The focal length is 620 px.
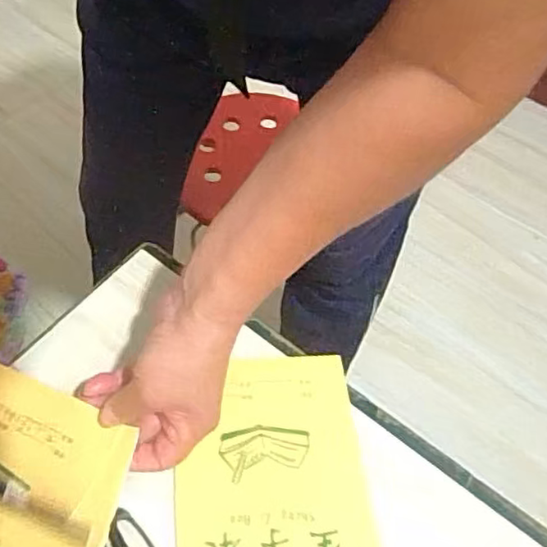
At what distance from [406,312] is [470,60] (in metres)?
1.02

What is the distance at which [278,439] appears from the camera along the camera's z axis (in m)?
0.46

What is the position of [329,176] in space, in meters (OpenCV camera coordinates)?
(0.027, -0.049, 0.304)

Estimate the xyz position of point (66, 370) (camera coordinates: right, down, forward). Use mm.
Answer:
(-157, 71, 465)

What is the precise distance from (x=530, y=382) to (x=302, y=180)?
1053 millimetres

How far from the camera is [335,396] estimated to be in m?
0.48

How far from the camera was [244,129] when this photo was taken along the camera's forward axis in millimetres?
1082

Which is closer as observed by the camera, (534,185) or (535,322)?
(535,322)

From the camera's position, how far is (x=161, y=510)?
16.57 inches

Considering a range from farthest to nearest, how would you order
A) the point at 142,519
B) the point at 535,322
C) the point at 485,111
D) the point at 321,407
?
the point at 535,322
the point at 321,407
the point at 142,519
the point at 485,111

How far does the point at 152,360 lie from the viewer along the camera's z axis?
37.7 centimetres

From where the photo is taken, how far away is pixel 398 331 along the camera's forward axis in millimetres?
1213

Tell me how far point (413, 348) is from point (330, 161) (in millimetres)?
960

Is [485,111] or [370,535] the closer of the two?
[485,111]

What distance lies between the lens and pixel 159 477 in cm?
43.1

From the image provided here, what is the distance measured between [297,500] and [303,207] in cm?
21.8

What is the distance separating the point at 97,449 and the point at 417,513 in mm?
308

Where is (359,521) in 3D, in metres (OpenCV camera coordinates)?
(0.053, 0.157, 0.435)

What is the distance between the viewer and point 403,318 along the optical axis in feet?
4.09

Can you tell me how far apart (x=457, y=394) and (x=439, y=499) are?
0.63m

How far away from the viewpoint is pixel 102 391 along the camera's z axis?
1.365 feet

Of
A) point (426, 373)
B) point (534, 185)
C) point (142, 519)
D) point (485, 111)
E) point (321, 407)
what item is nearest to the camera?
point (485, 111)

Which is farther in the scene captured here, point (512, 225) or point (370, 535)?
point (512, 225)
